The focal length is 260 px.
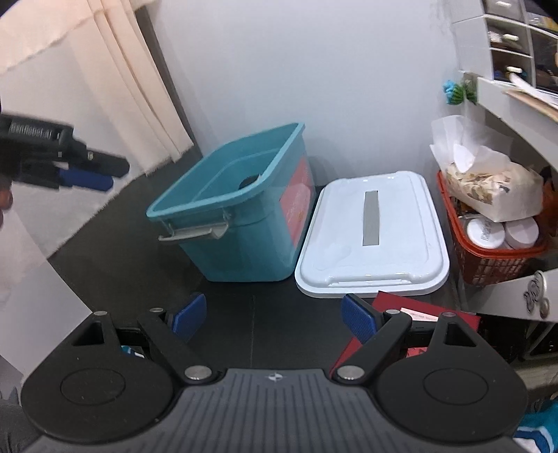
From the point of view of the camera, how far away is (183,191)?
41.5 cm

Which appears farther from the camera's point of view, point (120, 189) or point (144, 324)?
point (120, 189)

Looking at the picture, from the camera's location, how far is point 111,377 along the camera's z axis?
46 mm

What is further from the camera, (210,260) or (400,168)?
(400,168)

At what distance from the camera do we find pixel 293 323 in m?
0.30

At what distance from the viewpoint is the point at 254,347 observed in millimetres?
287

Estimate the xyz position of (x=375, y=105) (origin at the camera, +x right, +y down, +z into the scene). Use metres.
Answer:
(0.193, -0.251, 0.426)

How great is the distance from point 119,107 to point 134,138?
7.0cm

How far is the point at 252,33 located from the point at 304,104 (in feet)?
0.63

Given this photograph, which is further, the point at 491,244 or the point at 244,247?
the point at 244,247

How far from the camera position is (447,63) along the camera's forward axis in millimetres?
308

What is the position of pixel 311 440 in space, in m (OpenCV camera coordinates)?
(0.007, 0.037, 0.035)

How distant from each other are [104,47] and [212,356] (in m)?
0.57

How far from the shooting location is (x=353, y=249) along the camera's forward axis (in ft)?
1.09

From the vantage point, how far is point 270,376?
0.06 metres

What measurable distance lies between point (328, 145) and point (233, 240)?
12.90 inches

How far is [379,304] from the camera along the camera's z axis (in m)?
0.23

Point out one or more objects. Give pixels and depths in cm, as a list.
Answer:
- red folder [419,314]: 20.1 cm
- dark floor [115,265]: 34.0 cm
